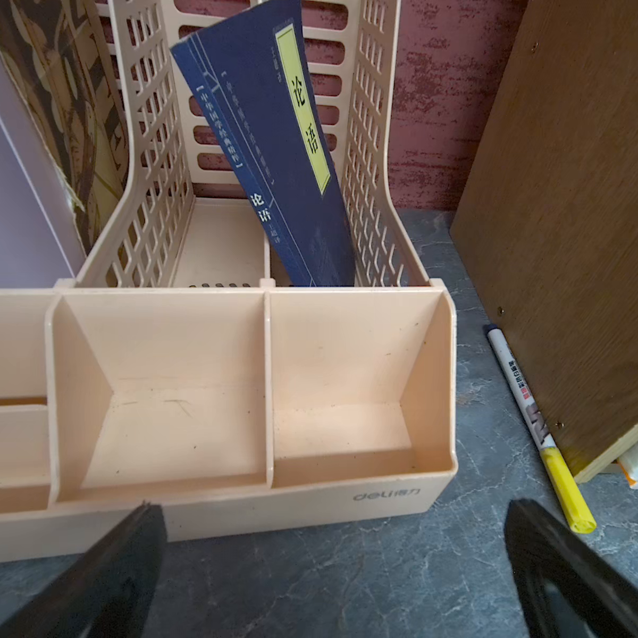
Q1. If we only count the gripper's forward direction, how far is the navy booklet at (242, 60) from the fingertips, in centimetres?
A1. Ignoring sideways offset, the navy booklet at (242, 60) is ahead of the fingertips along the gripper's axis by 13.6 centimetres.

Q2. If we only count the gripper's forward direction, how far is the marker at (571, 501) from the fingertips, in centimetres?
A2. Ignoring sideways offset, the marker at (571, 501) is ahead of the fingertips along the gripper's axis by 6.8 centimetres.

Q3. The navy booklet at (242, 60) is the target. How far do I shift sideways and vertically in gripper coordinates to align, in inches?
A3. In the gripper's own frame, pointing the fingers straight at the navy booklet at (242, 60) calls for a shift of 1.7 inches to the left and 4.4 inches up.

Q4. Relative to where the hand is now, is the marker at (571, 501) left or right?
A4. The marker at (571, 501) is positioned to the gripper's right.

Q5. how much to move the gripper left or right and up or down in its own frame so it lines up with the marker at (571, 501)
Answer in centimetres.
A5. To center the marker at (571, 501) on the tool axis, the gripper moves 12.7 centimetres to the right and 8.2 centimetres down.

